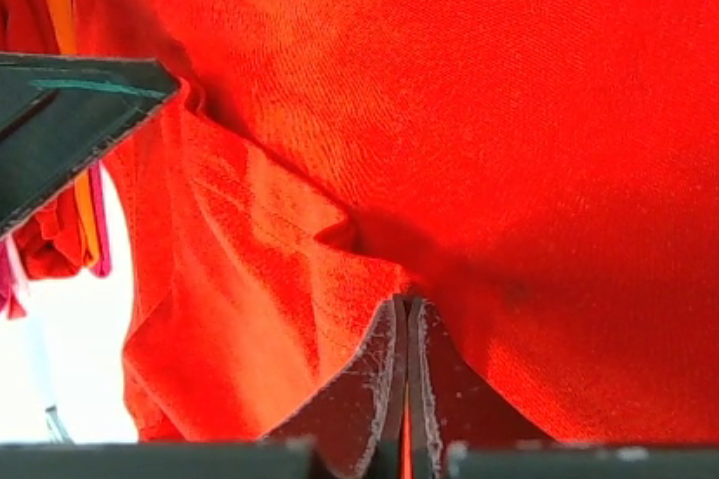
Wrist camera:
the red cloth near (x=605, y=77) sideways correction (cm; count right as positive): +3.3
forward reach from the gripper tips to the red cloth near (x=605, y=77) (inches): 0.4
